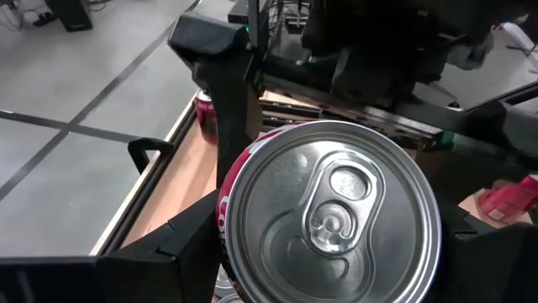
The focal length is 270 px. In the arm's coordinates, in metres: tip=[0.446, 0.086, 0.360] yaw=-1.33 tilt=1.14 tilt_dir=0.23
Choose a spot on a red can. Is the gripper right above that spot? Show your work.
Red can: pixel (331, 214)
Where the gripper would land: (295, 201)
Error right in the image ≈ 0.007 m
Error up in the image ≈ -0.023 m
Image right, in the arm's axes = (cos(yaw), sin(yaw)) = (cos(-1.33), sin(-1.33)) = (0.238, -0.971)
Image up, in the arm's axes = (-sin(yaw), cos(yaw)) = (0.971, 0.238)
Move = error right × image right + error up × image up = 0.007 × (0.238, -0.971) + (-0.023) × (0.971, 0.238) = (-0.021, -0.012) m
New position = tip + move = (0.446, 0.086) + (-0.021, -0.012) = (0.425, 0.074) m
Length of the move = √((-0.021)² + (-0.012)²) = 0.024 m
Lined up (within 0.02 m)? 0.024 ≥ 0.02, so no
